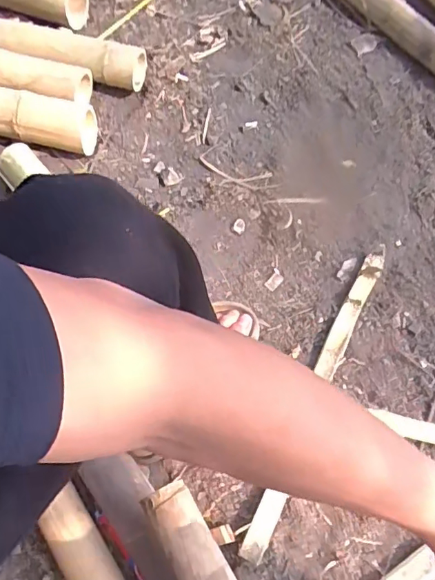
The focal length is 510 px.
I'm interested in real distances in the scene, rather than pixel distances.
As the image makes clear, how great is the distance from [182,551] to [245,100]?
0.793m

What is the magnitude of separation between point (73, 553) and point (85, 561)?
1.8cm

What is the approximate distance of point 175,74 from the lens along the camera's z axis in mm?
994

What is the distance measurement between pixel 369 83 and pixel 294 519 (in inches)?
31.33

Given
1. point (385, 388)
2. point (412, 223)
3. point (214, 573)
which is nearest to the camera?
point (214, 573)

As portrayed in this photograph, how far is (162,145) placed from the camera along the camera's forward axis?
96.2 centimetres

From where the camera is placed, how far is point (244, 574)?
2.137ft

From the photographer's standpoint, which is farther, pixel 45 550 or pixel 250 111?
pixel 250 111

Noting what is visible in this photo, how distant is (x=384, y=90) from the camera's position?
101.6cm

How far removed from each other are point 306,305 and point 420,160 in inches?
13.48

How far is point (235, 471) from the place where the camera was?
0.836ft

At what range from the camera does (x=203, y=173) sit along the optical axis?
939 mm

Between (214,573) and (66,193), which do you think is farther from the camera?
(214,573)

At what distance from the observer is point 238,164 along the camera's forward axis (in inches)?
37.53

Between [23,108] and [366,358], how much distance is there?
70.2 centimetres

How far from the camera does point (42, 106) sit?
88.5 cm

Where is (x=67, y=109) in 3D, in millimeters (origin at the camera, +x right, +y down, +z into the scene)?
(-256, -301, 886)

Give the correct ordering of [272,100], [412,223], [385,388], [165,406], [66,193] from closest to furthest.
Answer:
[165,406]
[66,193]
[385,388]
[412,223]
[272,100]

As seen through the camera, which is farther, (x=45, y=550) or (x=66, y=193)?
(x=45, y=550)

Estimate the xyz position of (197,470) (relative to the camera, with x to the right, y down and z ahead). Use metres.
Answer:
(-0.029, 0.263, 0.709)

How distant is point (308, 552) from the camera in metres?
0.681

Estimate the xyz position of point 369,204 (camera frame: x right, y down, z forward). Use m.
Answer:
(0.257, -0.141, 0.910)

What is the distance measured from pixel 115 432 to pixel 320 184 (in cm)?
80.4
